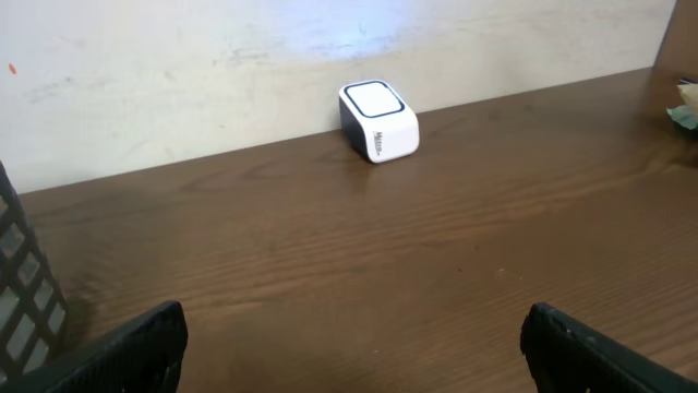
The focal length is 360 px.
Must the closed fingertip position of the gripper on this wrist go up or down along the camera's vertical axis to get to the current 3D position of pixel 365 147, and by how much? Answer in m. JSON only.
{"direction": "up", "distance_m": 0.104}

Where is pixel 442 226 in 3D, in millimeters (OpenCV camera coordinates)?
(99, 32, 389)

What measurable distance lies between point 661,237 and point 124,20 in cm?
67.2

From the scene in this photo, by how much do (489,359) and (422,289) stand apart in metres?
0.08

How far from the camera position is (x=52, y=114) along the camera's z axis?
0.47 metres

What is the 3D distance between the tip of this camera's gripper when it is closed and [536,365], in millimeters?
48

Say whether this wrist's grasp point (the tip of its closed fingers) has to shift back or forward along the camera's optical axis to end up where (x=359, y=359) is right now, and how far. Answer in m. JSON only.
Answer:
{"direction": "forward", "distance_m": 0.167}

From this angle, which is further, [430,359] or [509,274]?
[509,274]

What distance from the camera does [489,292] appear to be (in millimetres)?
309

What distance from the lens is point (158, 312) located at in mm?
89

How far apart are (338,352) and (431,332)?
2.92 inches

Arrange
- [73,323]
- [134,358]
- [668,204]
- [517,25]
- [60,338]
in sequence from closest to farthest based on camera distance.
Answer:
[134,358]
[60,338]
[73,323]
[668,204]
[517,25]

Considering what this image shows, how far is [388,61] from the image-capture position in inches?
23.98

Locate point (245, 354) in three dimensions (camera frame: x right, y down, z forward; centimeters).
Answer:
(-8.1, 12.0, 27.1)

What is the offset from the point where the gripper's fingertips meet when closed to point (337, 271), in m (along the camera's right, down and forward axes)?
(-0.013, 0.037, 0.245)

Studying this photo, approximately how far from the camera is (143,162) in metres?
0.54

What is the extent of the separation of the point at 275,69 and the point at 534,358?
0.55m

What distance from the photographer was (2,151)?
0.47 m

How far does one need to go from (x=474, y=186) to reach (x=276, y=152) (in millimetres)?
308

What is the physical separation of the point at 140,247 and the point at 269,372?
22.8 centimetres

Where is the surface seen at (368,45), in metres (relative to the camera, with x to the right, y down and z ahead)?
(0.027, -0.251, 0.583)

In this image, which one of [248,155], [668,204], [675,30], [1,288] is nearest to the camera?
[1,288]

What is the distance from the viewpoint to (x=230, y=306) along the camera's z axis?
1.019 ft

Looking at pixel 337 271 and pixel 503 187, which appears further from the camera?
pixel 503 187

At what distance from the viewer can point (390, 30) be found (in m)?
0.58

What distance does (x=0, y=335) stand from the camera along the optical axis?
0.19 metres

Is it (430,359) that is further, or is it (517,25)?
(517,25)
